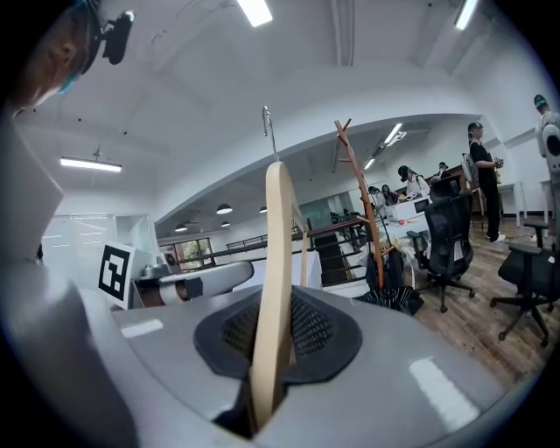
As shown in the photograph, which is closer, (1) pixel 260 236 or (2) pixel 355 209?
(2) pixel 355 209

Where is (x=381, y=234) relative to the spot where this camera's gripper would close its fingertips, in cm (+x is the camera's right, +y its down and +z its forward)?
(130.1, 12.0, 137.2)

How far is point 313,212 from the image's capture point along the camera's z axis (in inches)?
269.65

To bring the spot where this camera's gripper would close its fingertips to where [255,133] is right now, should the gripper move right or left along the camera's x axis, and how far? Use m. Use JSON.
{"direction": "left", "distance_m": 0.398}

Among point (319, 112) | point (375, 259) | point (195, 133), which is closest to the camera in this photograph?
point (375, 259)

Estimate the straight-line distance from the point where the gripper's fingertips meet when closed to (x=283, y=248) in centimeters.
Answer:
3.5

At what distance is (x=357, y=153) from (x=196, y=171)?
5.853m

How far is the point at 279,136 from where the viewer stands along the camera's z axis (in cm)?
166.5

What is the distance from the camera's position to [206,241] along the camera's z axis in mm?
7521

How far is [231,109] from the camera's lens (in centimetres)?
169.0

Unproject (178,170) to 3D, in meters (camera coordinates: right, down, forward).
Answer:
(-2.183, -1.086, 2.254)

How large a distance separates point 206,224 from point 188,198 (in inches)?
179.19

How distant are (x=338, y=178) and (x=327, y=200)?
1233mm

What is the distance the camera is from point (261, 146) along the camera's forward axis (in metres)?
1.745

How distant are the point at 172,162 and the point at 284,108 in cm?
248.5

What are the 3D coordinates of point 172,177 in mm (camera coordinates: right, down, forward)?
(-2450, -994, 2361)

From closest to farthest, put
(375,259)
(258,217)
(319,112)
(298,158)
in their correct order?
(375,259), (319,112), (298,158), (258,217)

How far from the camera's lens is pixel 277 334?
7.3 centimetres

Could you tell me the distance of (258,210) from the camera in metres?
7.010

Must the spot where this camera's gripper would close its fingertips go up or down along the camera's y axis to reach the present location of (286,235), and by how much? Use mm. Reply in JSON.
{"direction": "up", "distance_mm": 42}

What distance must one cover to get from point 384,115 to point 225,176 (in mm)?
2479

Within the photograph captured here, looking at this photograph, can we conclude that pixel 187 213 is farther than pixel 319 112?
Yes

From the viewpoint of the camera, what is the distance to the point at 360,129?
1.415 m

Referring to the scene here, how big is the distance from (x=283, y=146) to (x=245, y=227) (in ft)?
21.515

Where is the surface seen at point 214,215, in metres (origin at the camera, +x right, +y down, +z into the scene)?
(-3.648, -0.322, 6.632)

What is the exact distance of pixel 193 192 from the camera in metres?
2.193

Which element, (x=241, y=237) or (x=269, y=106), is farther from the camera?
(x=241, y=237)
